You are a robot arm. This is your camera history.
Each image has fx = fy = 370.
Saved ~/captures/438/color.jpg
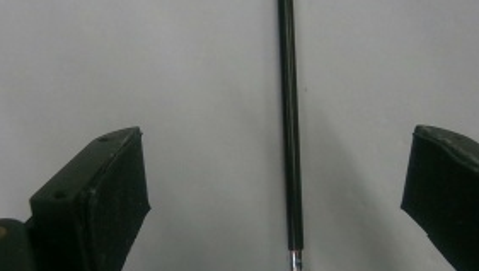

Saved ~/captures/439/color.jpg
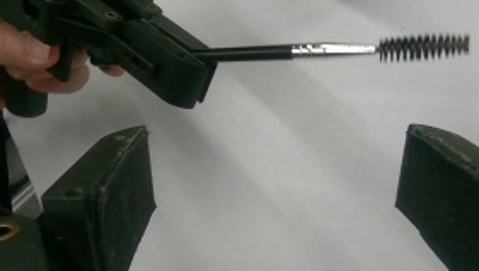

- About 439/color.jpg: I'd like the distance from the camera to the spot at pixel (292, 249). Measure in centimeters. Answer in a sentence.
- The distance from the camera to the spot at pixel (292, 249) comes out to 18.8 cm.
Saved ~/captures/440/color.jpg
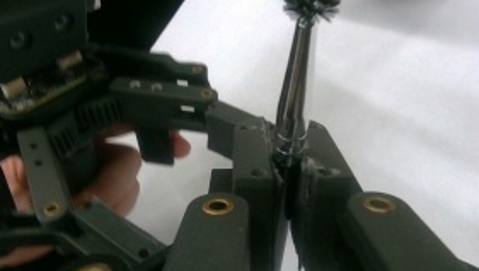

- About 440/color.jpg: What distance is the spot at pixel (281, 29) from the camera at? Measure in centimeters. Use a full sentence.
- The distance between the lens and the spot at pixel (281, 29) is 30.6 cm.
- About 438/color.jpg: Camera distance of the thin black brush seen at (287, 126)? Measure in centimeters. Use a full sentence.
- The image puts the thin black brush seen at (287, 126) at a depth of 13.8 cm.
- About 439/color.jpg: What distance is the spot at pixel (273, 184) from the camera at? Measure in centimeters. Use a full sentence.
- The distance between the lens and the spot at pixel (273, 184) is 21.1 cm.
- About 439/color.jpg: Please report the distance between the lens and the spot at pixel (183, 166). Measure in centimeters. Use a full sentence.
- The camera is separated from the spot at pixel (183, 166) by 24.3 cm.
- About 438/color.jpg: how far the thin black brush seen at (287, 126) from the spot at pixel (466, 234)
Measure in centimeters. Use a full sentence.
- Going straight from the thin black brush seen at (287, 126) to the spot at pixel (466, 234) covers 7.3 cm.
